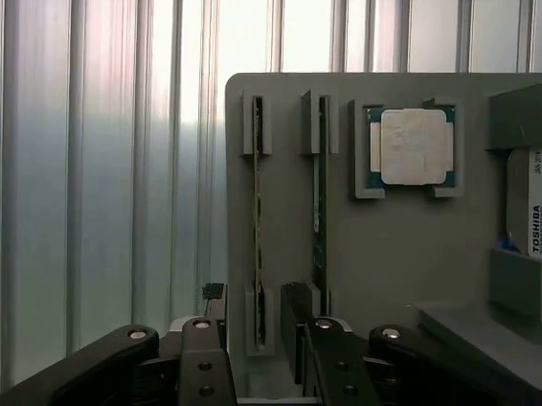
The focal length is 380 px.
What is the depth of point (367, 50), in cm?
23.5
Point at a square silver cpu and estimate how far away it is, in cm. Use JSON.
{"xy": [411, 146], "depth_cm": 21.4}
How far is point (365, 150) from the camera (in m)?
0.216
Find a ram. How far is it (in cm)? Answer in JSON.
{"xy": [258, 204], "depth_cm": 21.8}
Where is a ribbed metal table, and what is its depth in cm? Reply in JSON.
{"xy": [73, 187], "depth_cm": 23.0}
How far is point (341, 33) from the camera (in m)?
0.234
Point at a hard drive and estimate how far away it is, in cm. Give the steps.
Position in the image: (527, 204)
Opposite edges: (523, 149), (523, 252)
Apparent size = 252 − 149 = 103 px
Actual size ≈ 5.8 cm
Depth = focal length × actual size ÷ apparent size = 380 × 5.8 ÷ 103 = 21.4 cm
